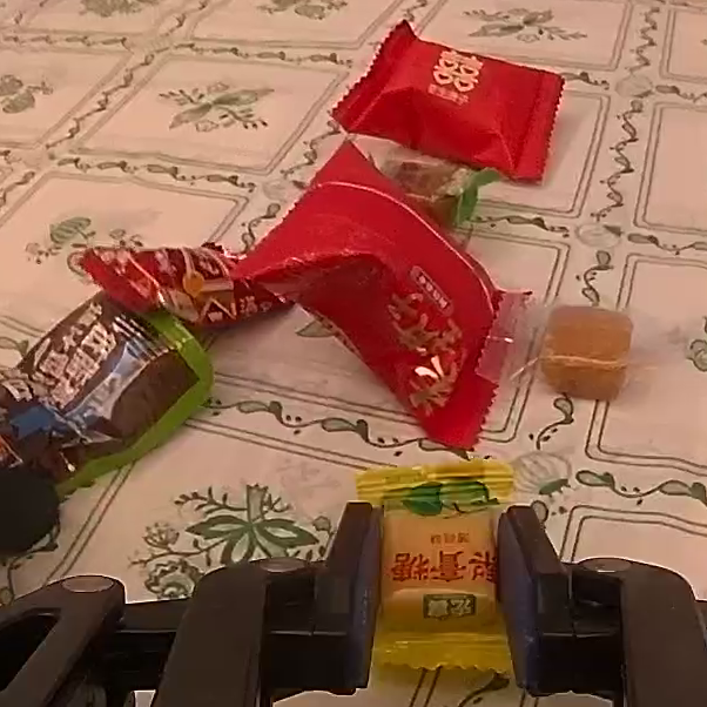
If the image were cropped to keep only x >= width / 2, would the small brown candy near (587, 344) be cut out?
No.
If this image were projected onto a see-through screen, is the small brown candy near (587, 344) on the left or right for viewers on the projector's side?
Right.
